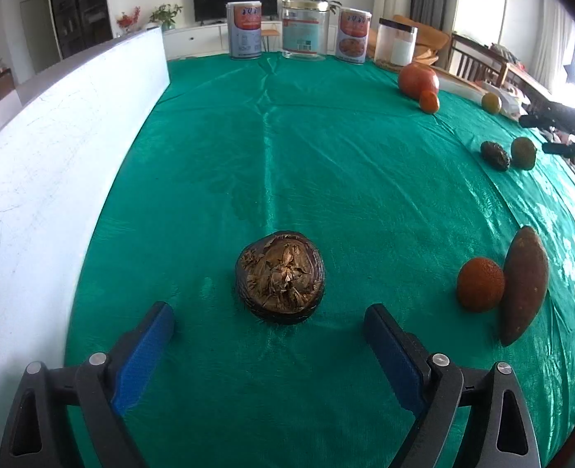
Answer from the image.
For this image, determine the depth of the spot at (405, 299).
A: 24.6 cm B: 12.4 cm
B: 12.4 cm

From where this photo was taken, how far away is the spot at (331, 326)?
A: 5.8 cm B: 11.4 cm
B: 11.4 cm

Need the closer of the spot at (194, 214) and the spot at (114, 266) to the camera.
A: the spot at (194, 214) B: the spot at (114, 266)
B: the spot at (114, 266)

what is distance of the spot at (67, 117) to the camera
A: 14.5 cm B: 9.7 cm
B: 9.7 cm

